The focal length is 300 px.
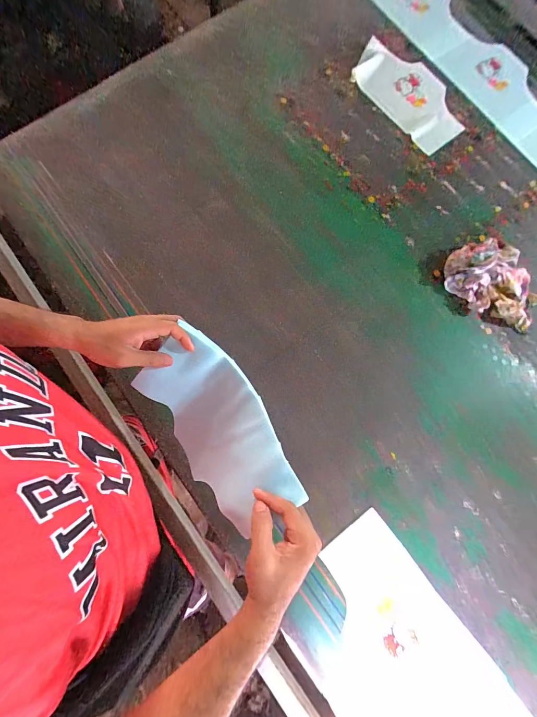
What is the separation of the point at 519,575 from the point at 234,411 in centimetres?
55.5

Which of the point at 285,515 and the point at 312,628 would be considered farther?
the point at 312,628

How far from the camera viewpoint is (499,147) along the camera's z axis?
0.640 m

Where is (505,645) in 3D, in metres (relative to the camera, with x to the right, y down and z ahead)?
(0.389, 0.470, 0.497)

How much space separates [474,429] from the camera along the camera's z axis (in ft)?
1.836

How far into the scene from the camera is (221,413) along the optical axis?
0.466 meters

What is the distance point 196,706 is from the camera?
0.287 meters

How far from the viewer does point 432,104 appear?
64.1 centimetres

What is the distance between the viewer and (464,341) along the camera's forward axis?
1.918ft

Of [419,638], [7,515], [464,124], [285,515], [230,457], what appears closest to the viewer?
[7,515]

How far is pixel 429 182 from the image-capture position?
0.642m

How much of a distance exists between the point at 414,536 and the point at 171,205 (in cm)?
83.8

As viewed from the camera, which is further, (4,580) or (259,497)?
(259,497)

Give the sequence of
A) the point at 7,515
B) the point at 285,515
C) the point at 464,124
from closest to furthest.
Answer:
1. the point at 7,515
2. the point at 285,515
3. the point at 464,124

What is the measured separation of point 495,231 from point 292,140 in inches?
17.96

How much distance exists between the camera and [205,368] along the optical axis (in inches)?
18.23

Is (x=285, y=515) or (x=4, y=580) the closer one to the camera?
(x=4, y=580)

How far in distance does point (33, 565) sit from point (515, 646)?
0.716 meters

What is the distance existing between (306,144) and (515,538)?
0.854 m

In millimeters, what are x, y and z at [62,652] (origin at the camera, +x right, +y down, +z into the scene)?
(-130, 185, 192)

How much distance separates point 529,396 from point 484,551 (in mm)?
289

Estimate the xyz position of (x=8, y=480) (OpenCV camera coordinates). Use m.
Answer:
(-0.177, 0.083, 0.207)

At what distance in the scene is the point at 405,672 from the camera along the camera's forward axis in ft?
1.594
